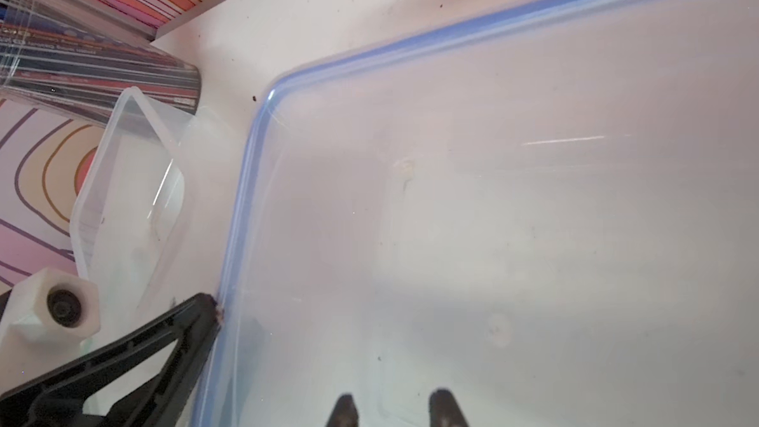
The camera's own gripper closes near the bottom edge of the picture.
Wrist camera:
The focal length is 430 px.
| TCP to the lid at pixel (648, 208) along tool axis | 7.3cm. |
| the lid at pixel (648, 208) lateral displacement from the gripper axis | 9.2cm right. |
